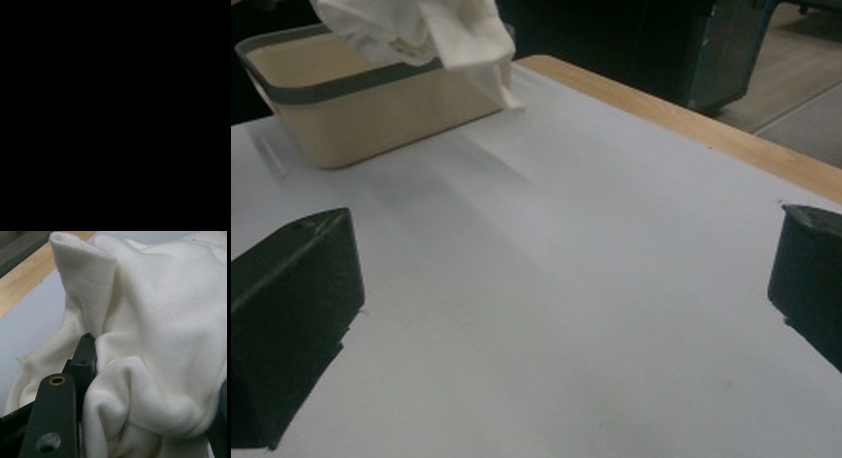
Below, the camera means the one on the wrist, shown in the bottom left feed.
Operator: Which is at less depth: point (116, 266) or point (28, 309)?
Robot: Point (116, 266)
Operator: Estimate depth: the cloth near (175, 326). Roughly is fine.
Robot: 6 centimeters
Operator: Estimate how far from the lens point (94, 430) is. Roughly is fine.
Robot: 7 centimeters
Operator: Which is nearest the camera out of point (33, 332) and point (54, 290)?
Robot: Point (33, 332)
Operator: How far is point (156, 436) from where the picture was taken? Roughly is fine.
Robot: 7 centimeters
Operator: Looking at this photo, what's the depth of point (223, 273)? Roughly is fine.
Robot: 7 centimeters
